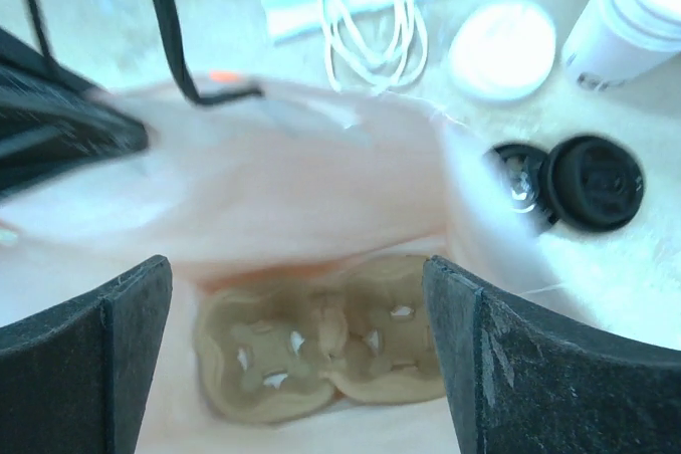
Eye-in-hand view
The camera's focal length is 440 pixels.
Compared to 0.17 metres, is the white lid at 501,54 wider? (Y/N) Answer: N.
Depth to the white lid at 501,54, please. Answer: Approximately 0.392 metres.
